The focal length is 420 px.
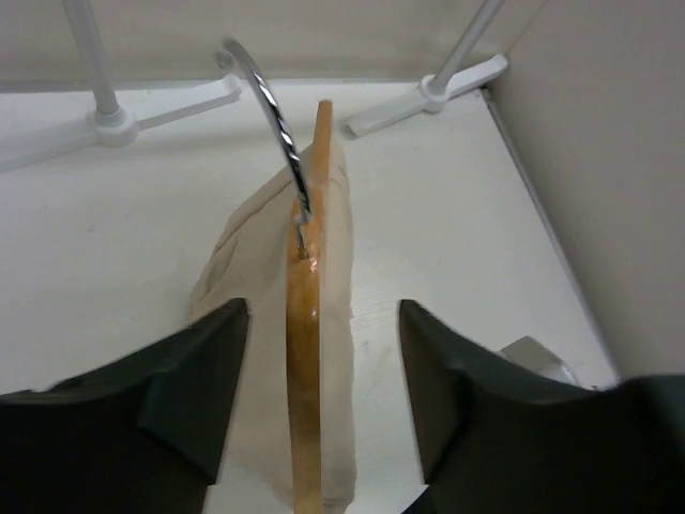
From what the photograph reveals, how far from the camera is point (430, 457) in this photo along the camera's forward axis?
10.1 centimetres

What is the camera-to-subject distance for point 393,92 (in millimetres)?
724

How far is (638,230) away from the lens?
0.60 m

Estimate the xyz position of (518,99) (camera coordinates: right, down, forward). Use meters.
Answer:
(0.321, -0.304, 0.771)

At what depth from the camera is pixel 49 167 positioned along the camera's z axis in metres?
0.51

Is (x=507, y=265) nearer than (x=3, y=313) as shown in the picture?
No

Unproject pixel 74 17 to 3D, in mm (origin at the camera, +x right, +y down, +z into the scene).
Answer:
(-254, -229, 388)

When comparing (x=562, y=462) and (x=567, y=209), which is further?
(x=567, y=209)

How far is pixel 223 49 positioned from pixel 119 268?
0.33 metres

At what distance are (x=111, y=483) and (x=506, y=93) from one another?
2.907 feet

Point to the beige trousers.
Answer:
[337,246]

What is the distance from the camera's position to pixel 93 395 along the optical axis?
2.54 inches

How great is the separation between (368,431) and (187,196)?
37.4cm

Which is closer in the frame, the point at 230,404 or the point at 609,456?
the point at 609,456

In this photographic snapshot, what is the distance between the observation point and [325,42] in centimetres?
63.0

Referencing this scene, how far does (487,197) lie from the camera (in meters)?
0.70

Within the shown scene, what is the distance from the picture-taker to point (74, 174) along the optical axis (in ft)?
1.69

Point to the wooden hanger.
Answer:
(302, 353)

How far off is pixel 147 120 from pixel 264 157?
6.35 inches
